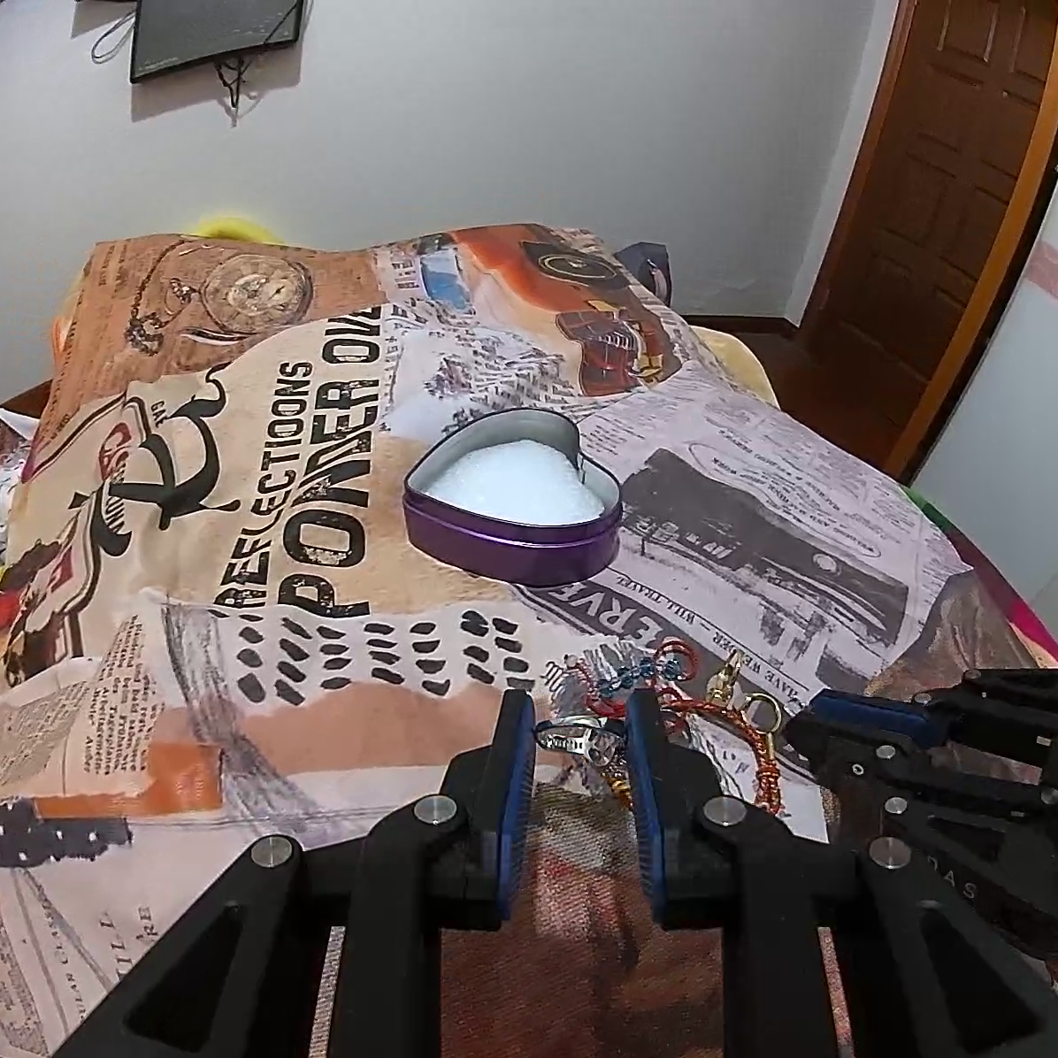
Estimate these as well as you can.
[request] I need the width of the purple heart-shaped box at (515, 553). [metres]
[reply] 0.099 metres wide.
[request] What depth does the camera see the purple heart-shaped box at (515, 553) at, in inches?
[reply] Looks like 9.2 inches.
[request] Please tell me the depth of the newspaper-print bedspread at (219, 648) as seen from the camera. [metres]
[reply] I'd say 0.160 metres.
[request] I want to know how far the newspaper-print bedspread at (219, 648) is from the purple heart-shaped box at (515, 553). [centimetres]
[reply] 12.9 centimetres
